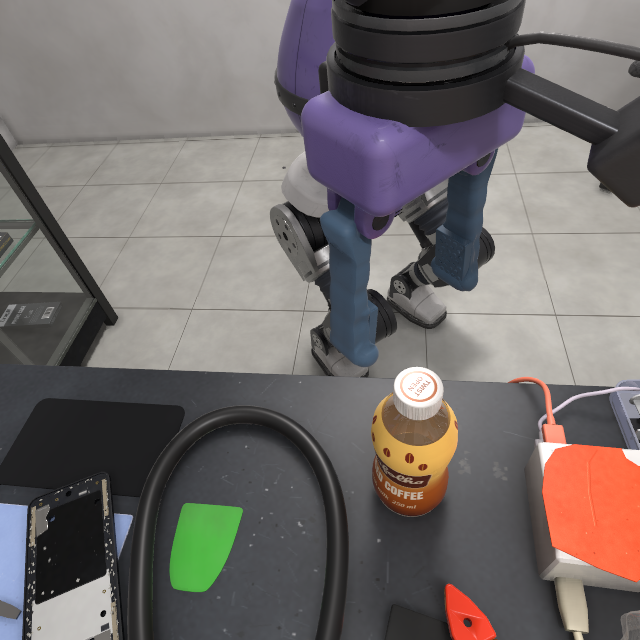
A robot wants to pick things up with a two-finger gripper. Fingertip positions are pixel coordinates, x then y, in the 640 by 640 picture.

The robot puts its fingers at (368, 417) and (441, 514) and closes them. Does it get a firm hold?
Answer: No

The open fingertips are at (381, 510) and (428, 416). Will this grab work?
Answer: No

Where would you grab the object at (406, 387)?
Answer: [[365, 435], [473, 400]]

